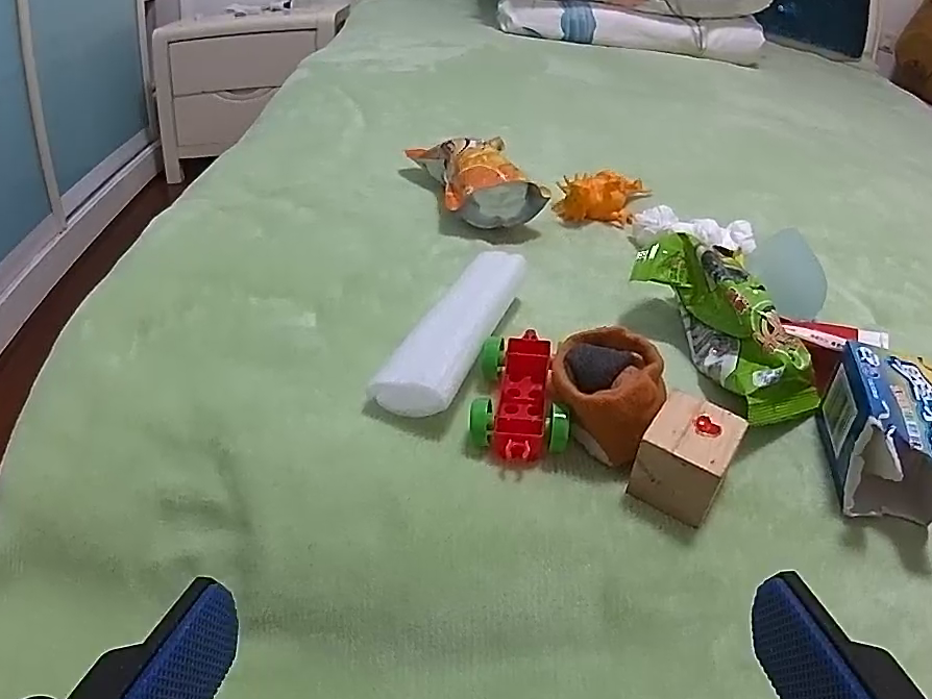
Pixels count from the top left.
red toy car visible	Yes.
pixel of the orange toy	(603, 196)
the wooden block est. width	3 cm.
